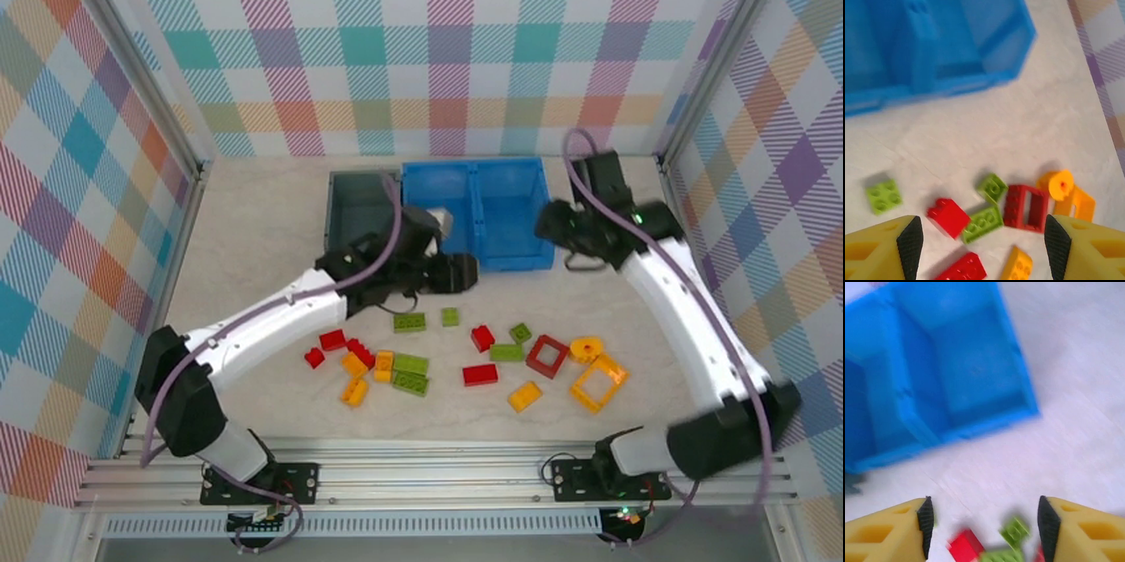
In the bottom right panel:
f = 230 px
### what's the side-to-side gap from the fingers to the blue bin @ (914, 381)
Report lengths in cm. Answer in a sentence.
The left-right offset of the blue bin @ (914, 381) with respect to the end effector is 8.8cm left.

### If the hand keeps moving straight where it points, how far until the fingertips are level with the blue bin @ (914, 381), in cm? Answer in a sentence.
Along the gripper's pointing direction, the blue bin @ (914, 381) lies ahead of the fingertips by 21.8cm.

